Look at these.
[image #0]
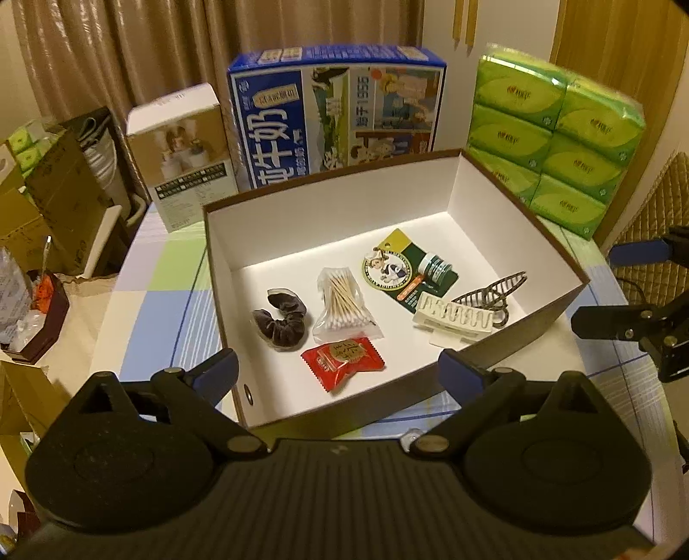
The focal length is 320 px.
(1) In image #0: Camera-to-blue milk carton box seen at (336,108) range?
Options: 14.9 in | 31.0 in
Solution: 14.9 in
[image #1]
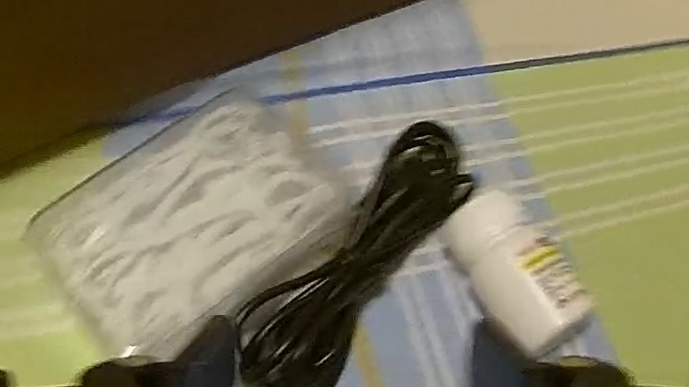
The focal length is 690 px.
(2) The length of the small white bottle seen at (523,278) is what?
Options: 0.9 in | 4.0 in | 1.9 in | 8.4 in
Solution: 1.9 in
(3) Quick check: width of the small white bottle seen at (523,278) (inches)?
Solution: 1.1 in
